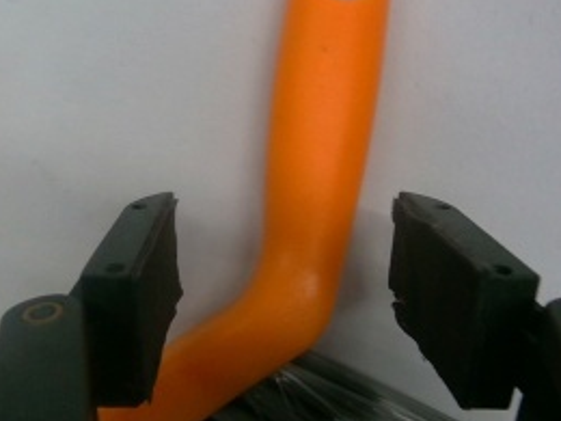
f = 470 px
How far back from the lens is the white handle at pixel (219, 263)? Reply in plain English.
The camera can't see the white handle from here.
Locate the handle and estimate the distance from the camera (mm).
(324, 147), 102mm
